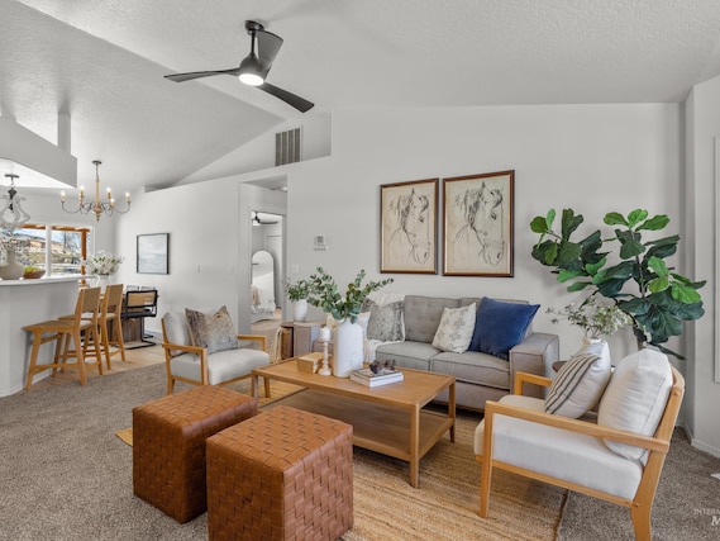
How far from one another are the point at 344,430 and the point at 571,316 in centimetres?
203

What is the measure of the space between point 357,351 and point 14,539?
1953 mm

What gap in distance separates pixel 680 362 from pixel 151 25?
16.4 ft

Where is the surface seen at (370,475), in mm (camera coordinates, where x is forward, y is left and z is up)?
(2357, -60, -1226)

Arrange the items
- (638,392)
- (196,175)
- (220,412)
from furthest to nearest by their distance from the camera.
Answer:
(196,175) > (220,412) > (638,392)

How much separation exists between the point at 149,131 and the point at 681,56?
569 centimetres

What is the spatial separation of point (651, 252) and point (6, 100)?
20.6 feet

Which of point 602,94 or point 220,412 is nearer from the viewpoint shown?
point 220,412

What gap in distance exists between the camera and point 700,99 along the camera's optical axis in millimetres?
2779

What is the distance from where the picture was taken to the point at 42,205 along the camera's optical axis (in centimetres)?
683

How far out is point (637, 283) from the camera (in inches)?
125

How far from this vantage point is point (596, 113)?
3.48m

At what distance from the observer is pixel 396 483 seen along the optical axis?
227cm

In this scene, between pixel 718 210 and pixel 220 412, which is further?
pixel 718 210

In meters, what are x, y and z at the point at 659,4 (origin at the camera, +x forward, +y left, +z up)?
(2.11, -1.58, 1.40)

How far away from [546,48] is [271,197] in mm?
4647

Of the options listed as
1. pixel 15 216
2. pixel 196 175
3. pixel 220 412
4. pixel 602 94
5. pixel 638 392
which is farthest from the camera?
pixel 196 175

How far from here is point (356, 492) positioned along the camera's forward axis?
2183 mm

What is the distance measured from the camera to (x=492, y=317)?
3.45 meters

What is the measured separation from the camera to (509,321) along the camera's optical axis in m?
3.34

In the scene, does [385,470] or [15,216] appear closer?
[385,470]

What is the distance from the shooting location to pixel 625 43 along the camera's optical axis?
8.13 feet

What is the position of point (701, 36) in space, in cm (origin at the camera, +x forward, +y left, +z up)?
(228, -195, 134)
